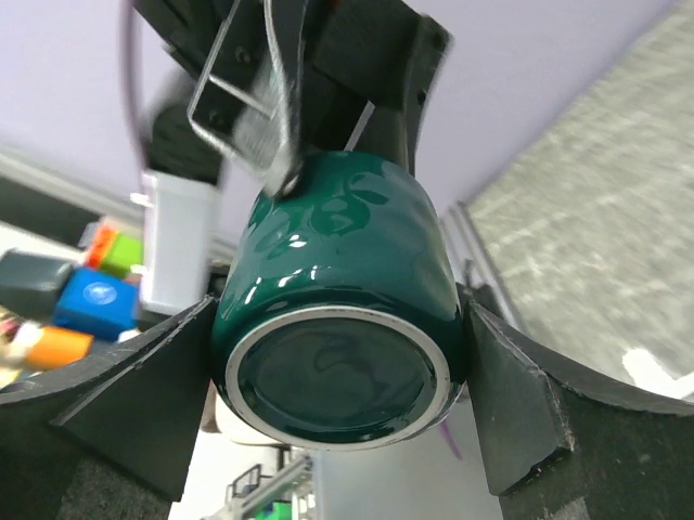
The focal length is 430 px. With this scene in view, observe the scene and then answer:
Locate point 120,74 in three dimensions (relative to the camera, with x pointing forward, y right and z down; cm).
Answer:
(56.6, -31.4, -24.6)

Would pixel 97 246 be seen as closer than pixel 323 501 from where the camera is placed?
No

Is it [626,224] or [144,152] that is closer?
[144,152]

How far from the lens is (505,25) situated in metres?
0.58

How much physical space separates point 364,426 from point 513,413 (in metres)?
0.06

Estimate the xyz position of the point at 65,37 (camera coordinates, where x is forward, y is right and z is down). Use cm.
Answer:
(53.1, -36.5, -27.8)

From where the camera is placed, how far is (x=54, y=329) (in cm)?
220.1

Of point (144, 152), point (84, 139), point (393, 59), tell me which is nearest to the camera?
point (393, 59)

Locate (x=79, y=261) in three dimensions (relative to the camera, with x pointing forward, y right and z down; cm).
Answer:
(256.0, -167.1, 2.2)

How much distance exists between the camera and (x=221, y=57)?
183 millimetres

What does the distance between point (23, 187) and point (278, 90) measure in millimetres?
794

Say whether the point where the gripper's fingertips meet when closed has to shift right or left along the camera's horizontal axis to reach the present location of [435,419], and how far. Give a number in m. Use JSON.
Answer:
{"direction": "right", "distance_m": 0.031}

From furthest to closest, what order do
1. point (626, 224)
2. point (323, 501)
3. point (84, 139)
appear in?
point (323, 501) → point (84, 139) → point (626, 224)

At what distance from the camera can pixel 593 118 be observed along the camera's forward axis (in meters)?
0.60

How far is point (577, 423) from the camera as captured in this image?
7.0 centimetres

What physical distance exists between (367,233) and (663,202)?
49.2 centimetres

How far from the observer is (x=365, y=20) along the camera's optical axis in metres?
0.21

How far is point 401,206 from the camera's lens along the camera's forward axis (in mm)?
148

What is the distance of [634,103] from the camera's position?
0.56 m

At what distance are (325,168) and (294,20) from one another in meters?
0.06

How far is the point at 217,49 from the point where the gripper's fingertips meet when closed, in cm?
12.6

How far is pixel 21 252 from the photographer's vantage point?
232.5 centimetres

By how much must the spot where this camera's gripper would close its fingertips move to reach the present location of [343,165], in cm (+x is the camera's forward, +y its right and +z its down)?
(1.3, 0.1, -5.4)

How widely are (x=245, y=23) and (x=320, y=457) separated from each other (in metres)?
0.80

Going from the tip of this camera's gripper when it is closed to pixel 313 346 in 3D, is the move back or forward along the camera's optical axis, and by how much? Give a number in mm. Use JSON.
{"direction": "back", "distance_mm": 27}

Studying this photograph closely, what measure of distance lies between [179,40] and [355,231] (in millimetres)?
210

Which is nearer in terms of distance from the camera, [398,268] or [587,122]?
[398,268]
